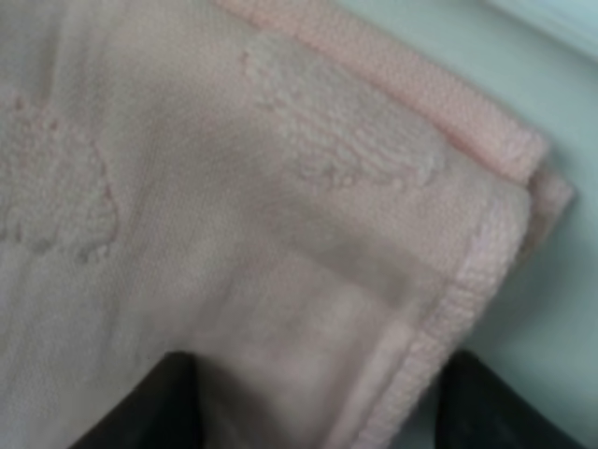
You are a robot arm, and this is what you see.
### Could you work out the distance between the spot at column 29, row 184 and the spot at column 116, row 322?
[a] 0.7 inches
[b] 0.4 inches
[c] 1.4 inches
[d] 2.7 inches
c

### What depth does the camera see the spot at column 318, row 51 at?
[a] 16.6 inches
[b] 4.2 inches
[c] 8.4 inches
b

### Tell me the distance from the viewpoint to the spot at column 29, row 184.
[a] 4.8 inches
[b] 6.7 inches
a

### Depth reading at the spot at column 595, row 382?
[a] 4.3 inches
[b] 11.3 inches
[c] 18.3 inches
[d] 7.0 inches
a

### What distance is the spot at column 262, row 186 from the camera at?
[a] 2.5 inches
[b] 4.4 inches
b

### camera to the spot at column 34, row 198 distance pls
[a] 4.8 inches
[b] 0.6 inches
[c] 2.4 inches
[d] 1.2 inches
a

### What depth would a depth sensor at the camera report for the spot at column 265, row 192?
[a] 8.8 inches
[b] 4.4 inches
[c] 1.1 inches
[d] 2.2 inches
b

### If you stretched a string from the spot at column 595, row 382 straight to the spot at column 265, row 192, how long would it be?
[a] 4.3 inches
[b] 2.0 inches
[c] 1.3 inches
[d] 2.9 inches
d

